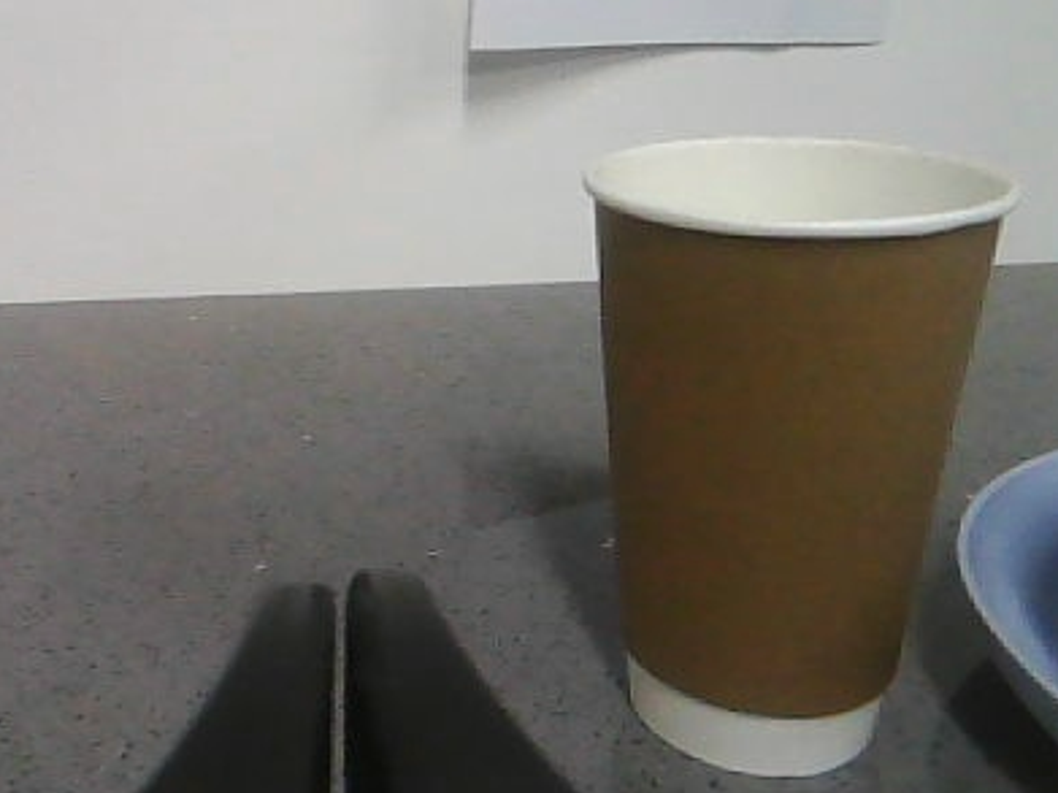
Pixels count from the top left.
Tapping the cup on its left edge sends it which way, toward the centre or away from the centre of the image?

away from the centre

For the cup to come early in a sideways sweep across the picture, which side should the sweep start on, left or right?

right

